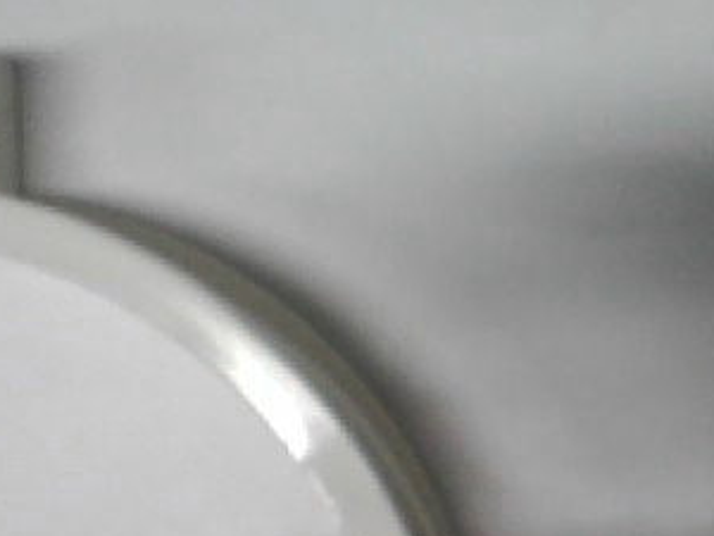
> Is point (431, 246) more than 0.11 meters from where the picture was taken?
yep
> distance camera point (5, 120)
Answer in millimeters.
Maybe 145 millimeters.
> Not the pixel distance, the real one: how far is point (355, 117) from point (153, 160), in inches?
Straight line: 1.0 inches.
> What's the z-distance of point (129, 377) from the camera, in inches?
The depth is 5.8 inches.
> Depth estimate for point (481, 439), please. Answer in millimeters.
Looks like 137 millimeters.
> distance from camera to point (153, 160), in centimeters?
Around 14.6 centimeters.
